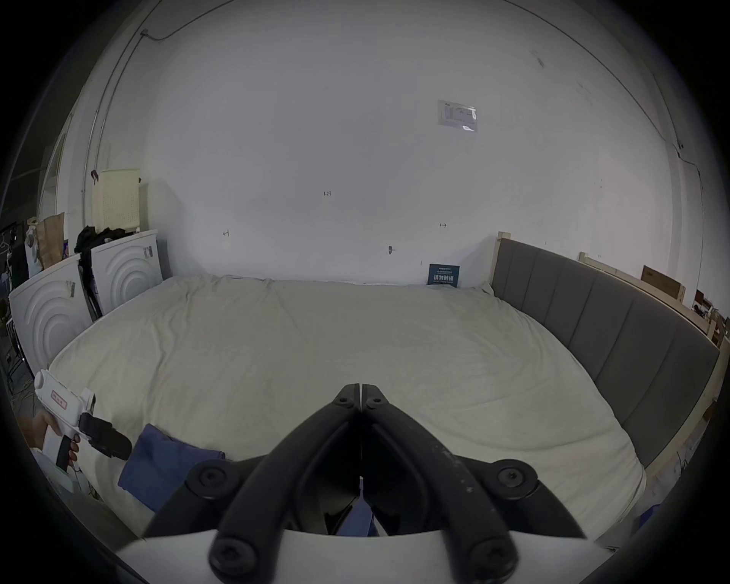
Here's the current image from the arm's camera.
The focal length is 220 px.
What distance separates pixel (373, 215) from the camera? 105.0 centimetres
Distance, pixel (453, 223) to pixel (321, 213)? 69.4 centimetres
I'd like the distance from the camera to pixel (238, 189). 100.7 centimetres
